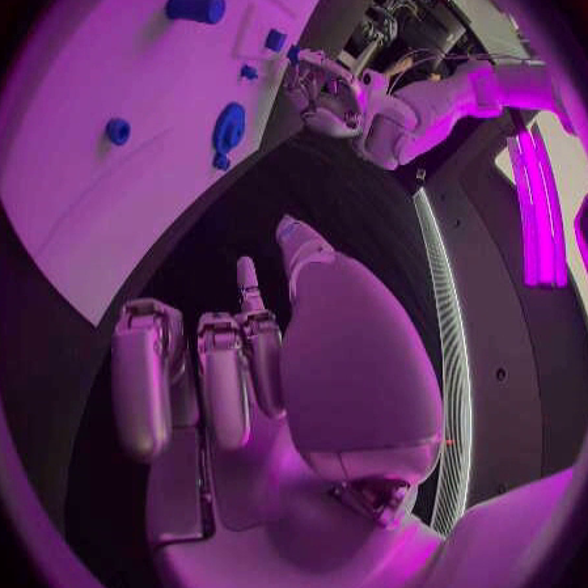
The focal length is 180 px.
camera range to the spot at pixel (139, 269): 17.6 cm
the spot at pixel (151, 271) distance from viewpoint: 20.2 cm
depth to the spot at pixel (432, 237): 206.2 cm
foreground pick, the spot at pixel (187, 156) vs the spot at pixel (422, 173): the spot at pixel (187, 156)
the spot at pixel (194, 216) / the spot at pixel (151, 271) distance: 10.5 cm
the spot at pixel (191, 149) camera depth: 15.6 cm
